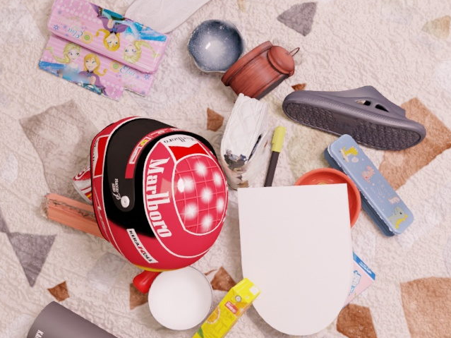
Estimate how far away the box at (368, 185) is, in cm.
118.7
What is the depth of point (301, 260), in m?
1.11
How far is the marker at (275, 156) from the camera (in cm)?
122.4
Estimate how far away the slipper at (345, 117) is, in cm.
120.6
